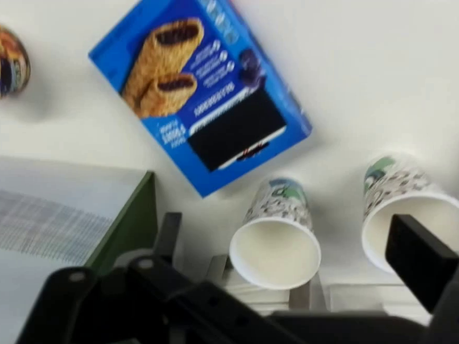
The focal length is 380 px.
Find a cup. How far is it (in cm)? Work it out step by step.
Position in the image: (275, 246)
Edges: (258, 191), (284, 288)
Span in the image = sqrt((284 - 258)**2 + (288 - 191)**2) = 100 px
Actual span ~ 10.9 cm
Depth = focal length * actual span / span in the image = 380 * 10.9 / 100 = 41.4 cm
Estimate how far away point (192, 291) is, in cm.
9.5
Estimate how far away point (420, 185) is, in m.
0.328
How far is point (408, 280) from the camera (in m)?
0.144
